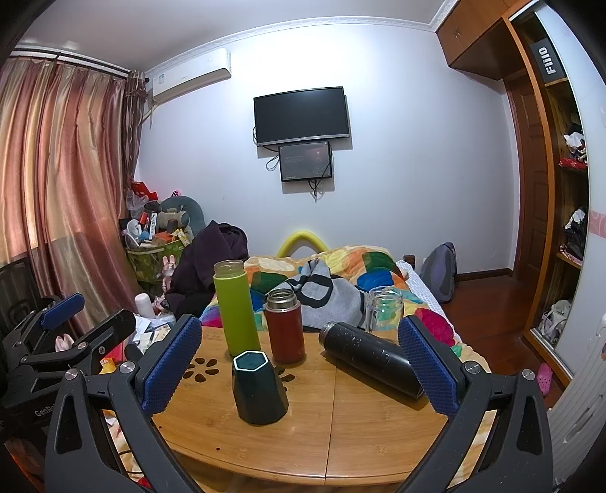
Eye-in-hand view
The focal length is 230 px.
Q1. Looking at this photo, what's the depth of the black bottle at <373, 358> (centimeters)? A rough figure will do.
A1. 31

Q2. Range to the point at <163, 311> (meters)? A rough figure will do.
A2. 1.07

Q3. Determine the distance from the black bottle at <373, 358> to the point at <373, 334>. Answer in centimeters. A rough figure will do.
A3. 7

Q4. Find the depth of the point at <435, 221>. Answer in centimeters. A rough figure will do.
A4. 177

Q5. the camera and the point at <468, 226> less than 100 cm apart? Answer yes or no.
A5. No.

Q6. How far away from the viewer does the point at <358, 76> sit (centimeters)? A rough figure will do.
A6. 152

